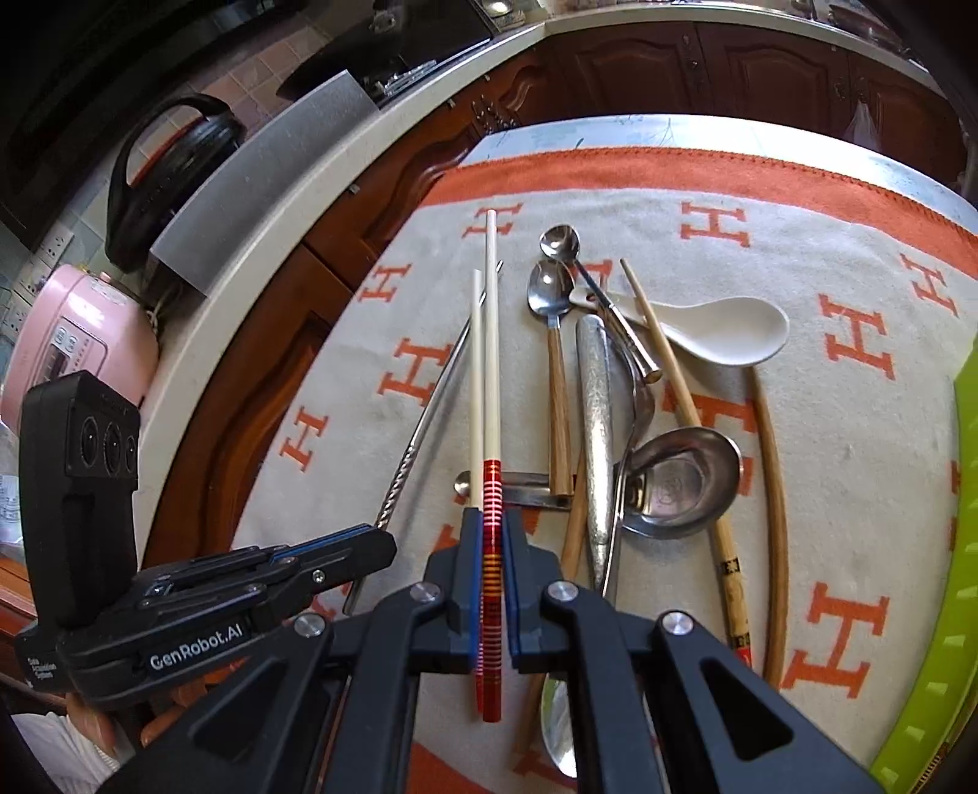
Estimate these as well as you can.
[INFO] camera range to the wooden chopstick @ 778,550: 11 centimetres.
